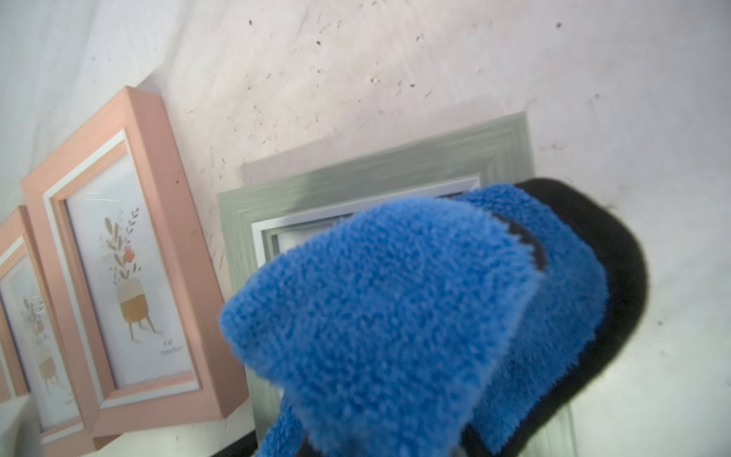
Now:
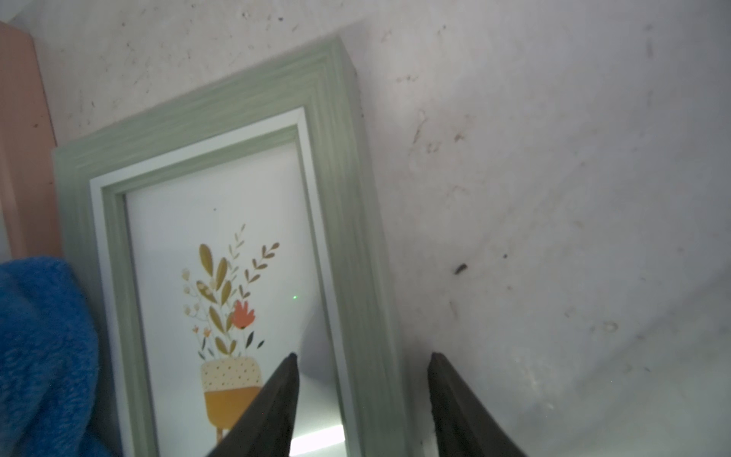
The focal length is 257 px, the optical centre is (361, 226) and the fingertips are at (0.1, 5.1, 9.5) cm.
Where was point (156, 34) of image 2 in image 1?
[284, 96]
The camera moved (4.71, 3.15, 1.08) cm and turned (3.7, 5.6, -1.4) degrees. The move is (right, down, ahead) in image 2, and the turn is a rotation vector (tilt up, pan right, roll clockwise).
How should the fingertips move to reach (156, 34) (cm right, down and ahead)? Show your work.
In image 1: (284, 96)
Lens distortion: small
With the camera's turn undone = (284, 96) rotated by (-3.7, -5.6, 1.4) degrees = (262, 110)
Parallax in x = 262 - 156 = 106 px
Pixels from centre = 262 - 361 = -99 px
Depth = (focal length × move right - pixels from centre × move ahead) / parallax = (257 × 4.71 - (-99) × 1.08) / 106 = (1210.47 - (-106.92)) / 106 = 1317.39 / 106 = 12.4 cm
Right of the camera ≈ -9.9 cm
Down from the camera ≈ -8.6 cm
From the fingertips = (right, down, depth) - fingertips = (-9.9, -8.6, 12.4) - (0.1, 5.1, 9.5) = (-10.0, -13.7, 2.9) cm
Is that point where the fingertips would close? no
